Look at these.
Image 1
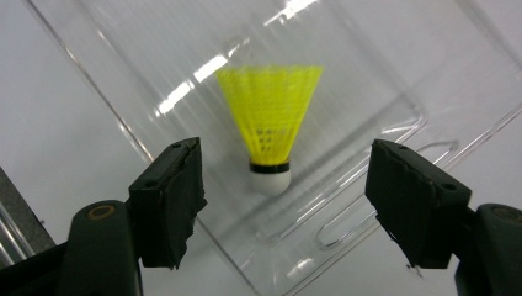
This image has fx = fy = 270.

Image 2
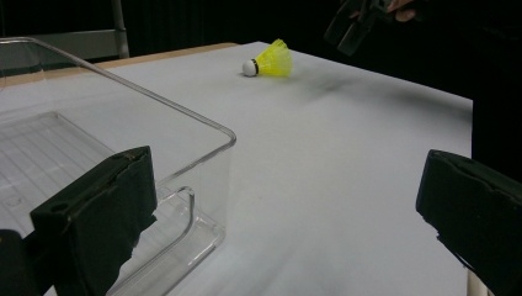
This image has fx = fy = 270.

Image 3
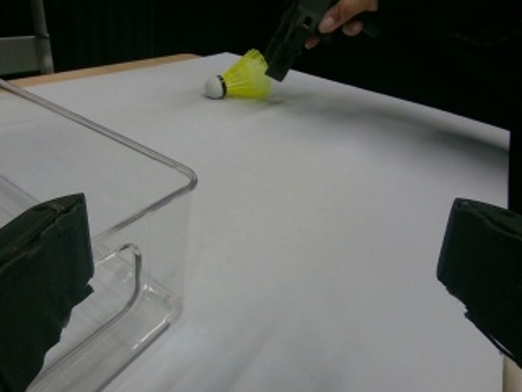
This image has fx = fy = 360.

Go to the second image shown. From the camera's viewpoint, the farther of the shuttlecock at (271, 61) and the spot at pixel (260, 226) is the shuttlecock at (271, 61).
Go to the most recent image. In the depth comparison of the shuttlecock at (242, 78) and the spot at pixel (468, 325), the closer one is the spot at pixel (468, 325).
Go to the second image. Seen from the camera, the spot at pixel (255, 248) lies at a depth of 0.179 m.
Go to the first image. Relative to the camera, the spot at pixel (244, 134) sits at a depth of 0.157 m.
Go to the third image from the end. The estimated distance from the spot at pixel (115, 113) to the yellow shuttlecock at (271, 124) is 0.119 m.
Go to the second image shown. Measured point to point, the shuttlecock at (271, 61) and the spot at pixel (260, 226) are 0.346 m apart.
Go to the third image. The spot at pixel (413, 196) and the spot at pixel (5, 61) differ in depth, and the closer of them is the spot at pixel (413, 196).
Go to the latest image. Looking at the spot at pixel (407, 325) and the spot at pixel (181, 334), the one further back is the spot at pixel (407, 325).
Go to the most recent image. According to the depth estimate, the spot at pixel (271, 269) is 0.218 m from the camera.
